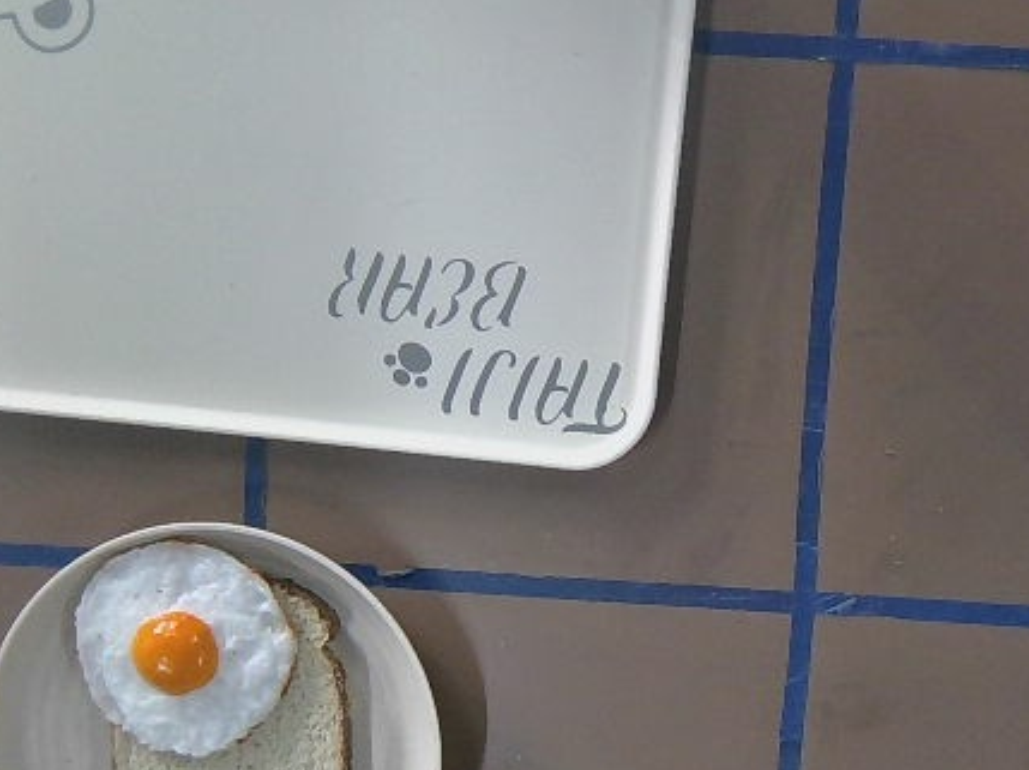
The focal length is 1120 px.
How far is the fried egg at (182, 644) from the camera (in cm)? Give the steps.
Real size ≈ 9.0 cm
Opposite edges: (135, 550), (231, 741)
Apparent size = √((231 − 135)² + (741 − 550)²) = 214 px
Distance = focal length × real size ÷ apparent size = 1120 × 9.0 ÷ 214 = 47.1 cm
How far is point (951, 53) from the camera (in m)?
0.470
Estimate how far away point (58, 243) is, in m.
0.479
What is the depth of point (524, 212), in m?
0.476
